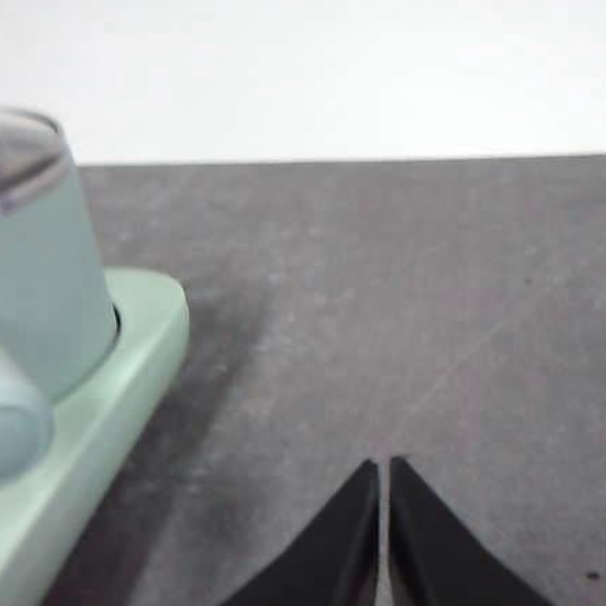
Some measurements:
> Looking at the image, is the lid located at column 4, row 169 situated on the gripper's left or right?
left
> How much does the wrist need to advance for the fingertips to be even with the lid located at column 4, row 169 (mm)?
139 mm
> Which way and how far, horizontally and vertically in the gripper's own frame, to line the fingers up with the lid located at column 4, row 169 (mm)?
143 mm left / 43 mm up
